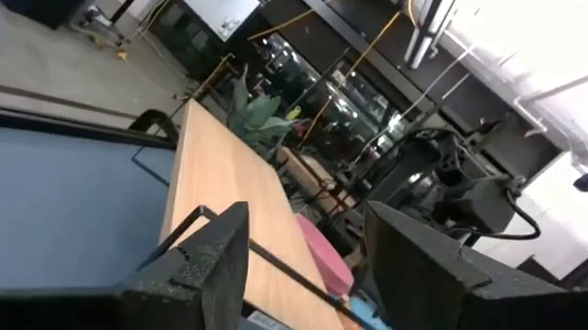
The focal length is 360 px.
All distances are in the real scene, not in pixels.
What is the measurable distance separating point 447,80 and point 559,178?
124.2cm

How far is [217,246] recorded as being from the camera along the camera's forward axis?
0.07 m

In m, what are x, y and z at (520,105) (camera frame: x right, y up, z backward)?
(2.078, 0.554, -3.355)

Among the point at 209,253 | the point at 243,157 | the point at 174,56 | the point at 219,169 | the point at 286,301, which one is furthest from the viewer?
the point at 174,56

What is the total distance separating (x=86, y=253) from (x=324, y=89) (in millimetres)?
2952

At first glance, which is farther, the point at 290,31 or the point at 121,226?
the point at 290,31

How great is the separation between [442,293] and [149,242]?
0.41 m

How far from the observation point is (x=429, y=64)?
3.32m

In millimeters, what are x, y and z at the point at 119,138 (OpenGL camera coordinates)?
(-269, 41, -533)

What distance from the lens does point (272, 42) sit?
3.18 meters

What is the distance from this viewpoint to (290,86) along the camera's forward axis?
124.11 inches

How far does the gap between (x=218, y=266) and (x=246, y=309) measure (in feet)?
0.57

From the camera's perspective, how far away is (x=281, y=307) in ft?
0.81

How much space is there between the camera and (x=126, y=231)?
15.75 inches

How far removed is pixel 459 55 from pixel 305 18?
1461mm

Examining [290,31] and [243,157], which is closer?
[243,157]

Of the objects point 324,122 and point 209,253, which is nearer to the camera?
point 209,253

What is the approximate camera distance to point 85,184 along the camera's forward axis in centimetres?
40.6

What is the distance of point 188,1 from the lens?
3.09 meters

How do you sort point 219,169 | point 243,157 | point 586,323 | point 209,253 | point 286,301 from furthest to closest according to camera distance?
1. point 243,157
2. point 219,169
3. point 286,301
4. point 209,253
5. point 586,323

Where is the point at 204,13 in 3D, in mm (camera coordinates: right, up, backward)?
(-802, 1349, -3091)

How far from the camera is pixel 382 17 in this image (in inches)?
129.29

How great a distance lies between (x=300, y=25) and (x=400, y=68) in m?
1.00
